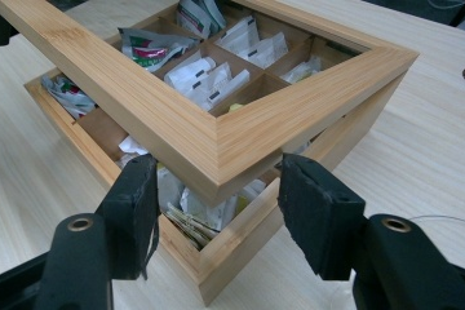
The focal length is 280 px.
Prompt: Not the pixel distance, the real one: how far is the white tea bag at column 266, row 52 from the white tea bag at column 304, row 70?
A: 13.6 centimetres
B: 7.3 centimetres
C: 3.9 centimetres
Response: C

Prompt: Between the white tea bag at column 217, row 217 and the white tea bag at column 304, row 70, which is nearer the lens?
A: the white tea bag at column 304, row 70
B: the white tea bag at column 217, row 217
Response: B

